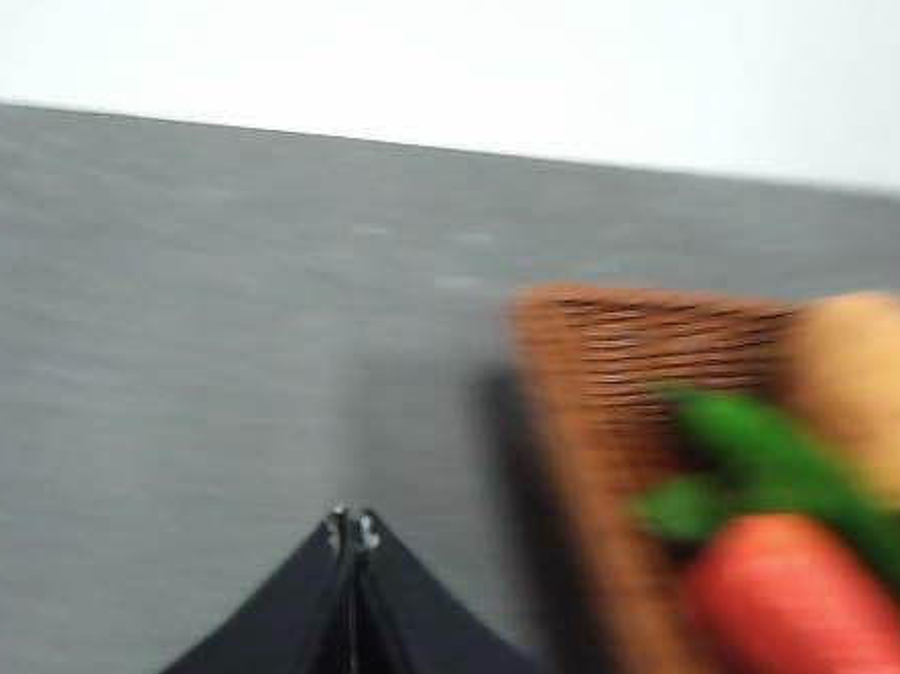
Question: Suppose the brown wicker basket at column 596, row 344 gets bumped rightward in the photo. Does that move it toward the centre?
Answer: no

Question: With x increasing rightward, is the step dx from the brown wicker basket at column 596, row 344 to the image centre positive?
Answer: no

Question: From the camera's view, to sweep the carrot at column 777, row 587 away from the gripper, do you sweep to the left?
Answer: no

